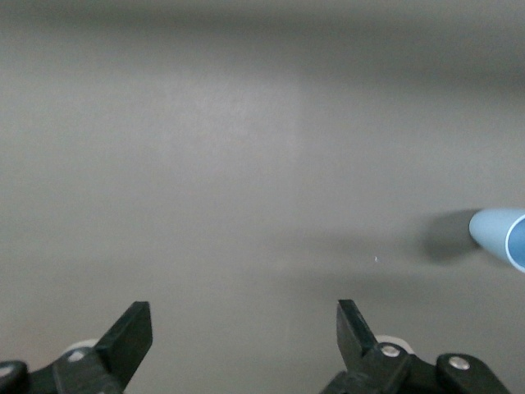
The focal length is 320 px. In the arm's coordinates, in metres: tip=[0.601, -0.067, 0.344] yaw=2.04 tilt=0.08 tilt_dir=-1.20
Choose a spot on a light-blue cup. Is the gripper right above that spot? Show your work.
Light-blue cup: pixel (496, 229)
Spot straight below the gripper: (275, 222)
Offset right in the image ~ 0.294 m
Offset up in the image ~ -0.002 m
Image right, in the arm's axes = (cos(yaw), sin(yaw)) = (cos(2.04), sin(2.04)) = (-0.452, 0.892)
Image up, in the arm's axes = (-sin(yaw), cos(yaw)) = (-0.892, -0.452)
Move = offset right * image right + offset up * image up = 0.294 * (-0.452, 0.892) + (-0.002) * (-0.892, -0.452) = (-0.131, 0.263) m
Target = tip + move = (0.601, -0.067) + (-0.131, 0.263) = (0.470, 0.196) m
Length of the move = sqrt((-0.131)**2 + 0.263**2) = 0.294 m
Lined up (within 0.02 m)? 0.294 >= 0.02, so no
